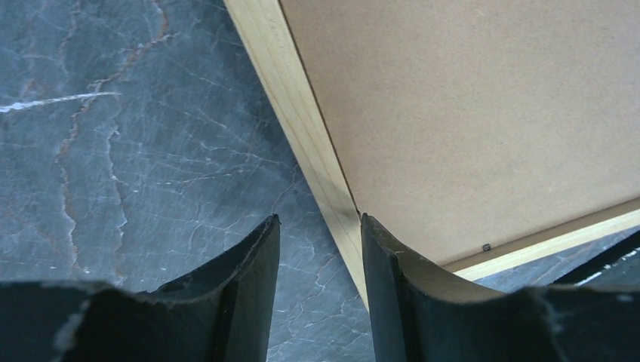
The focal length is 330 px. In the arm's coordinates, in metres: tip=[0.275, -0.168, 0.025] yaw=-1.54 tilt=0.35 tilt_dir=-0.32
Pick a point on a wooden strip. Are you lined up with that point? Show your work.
Wooden strip: pixel (256, 14)
Where the gripper would land: (320, 218)
Error right in the picture ≈ -0.019 m
Error up in the picture ≈ 0.085 m
Picture right, in the arm's axes = (cos(yaw), sin(yaw)) = (cos(-1.54), sin(-1.54)) = (0.031, -1.000)
Picture up, in the arm's axes = (-sin(yaw), cos(yaw)) = (1.000, 0.031)
Move = error right · picture right + error up · picture up = -0.019 · (0.031, -1.000) + 0.085 · (1.000, 0.031) = (0.084, 0.022) m
Target = tip + move = (0.275, -0.168) + (0.084, 0.022) = (0.359, -0.146) m
Length of the move = √(0.084² + 0.022²) = 0.087 m
Lined up (within 0.02 m)? 0.087 ≥ 0.02, so no
